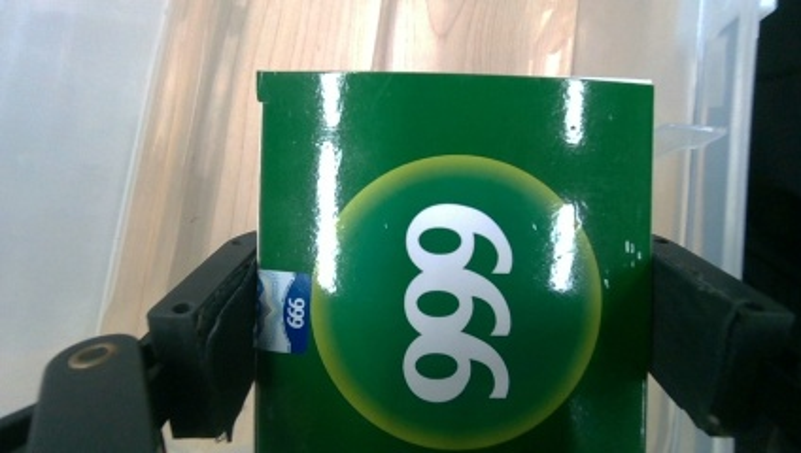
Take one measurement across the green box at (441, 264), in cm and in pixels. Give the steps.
Actual span ~ 7.3 cm
Edge pixels: (259, 262), (648, 267)
Span in the image = sqrt((648 - 259)**2 + (267 - 262)**2) = 389 px
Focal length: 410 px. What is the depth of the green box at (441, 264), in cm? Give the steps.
Distance from the camera = focal length * actual span / span in the image = 410 * 7.3 / 389 = 7.7 cm
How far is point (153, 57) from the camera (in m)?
0.216
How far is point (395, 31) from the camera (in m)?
0.205
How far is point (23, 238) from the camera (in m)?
0.208
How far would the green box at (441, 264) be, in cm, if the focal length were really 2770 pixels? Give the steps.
Distance from the camera = focal length * actual span / span in the image = 2770 * 7.3 / 389 = 52.0 cm
